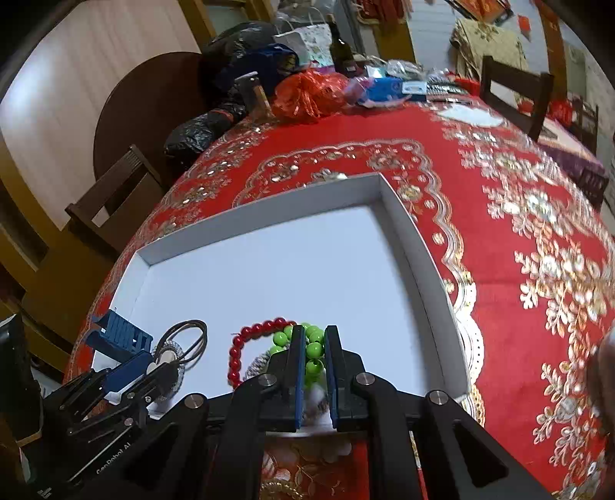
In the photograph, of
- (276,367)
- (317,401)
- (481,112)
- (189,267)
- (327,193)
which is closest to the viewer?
(276,367)

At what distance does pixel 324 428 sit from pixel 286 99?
674mm

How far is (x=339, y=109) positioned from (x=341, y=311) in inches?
22.14

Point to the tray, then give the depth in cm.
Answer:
(419, 250), 15.5 cm

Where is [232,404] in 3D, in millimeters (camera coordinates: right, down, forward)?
(-24, 40, 62)

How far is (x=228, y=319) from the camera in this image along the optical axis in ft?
0.650

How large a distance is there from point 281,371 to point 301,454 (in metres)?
0.085

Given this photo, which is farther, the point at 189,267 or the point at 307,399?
the point at 189,267

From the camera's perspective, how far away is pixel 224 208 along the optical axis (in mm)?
331

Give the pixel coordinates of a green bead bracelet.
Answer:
[313,348]

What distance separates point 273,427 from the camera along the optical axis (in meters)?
0.062

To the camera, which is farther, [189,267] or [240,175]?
[240,175]

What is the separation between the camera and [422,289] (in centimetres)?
15.7

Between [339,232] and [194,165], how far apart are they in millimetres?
541

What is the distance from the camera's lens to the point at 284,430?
62mm

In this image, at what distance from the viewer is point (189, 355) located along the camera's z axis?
7.24 inches

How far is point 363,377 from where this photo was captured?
0.247ft

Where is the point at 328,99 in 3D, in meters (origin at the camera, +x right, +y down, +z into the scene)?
(0.048, -0.428, 0.469)

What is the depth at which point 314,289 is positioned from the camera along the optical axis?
0.633ft
